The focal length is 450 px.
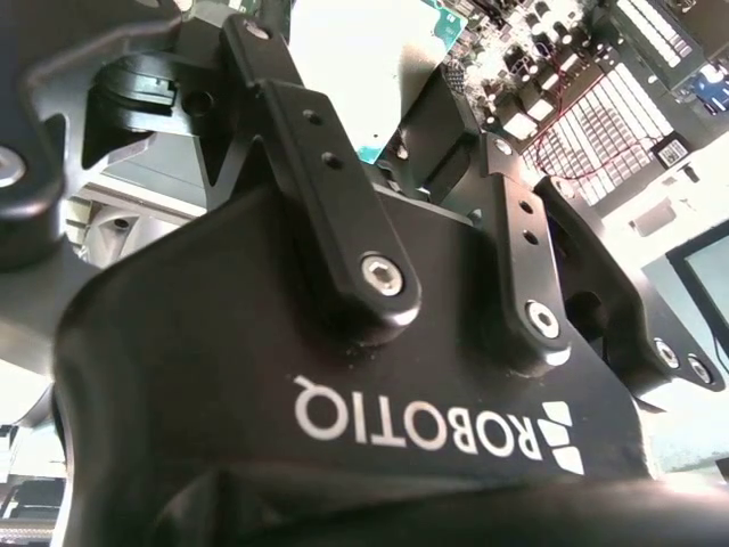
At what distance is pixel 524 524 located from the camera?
0.179 ft

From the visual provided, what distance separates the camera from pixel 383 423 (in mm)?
66

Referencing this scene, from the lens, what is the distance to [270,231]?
8.0 centimetres

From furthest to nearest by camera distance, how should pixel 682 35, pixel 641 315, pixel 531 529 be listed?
pixel 682 35 > pixel 641 315 > pixel 531 529

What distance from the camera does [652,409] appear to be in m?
0.105

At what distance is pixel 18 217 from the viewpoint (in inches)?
2.40

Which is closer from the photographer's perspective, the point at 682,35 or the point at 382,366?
the point at 382,366

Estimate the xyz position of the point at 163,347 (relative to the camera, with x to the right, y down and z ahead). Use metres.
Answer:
(-0.027, 0.011, 0.061)

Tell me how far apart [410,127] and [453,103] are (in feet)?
0.077

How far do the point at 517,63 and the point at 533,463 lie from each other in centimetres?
39.0

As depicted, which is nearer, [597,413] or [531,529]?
[531,529]

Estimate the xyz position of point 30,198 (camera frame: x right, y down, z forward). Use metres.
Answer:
(-0.047, -0.010, 0.063)

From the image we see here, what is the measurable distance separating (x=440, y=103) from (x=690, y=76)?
26.3 centimetres

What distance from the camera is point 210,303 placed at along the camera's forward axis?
0.067m

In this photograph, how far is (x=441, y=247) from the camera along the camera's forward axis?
9.6cm

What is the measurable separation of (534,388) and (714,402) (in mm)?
55

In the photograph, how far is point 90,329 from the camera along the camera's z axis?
0.062 m

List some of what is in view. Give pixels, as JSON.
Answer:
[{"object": "cpu", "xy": [365, 58]}]
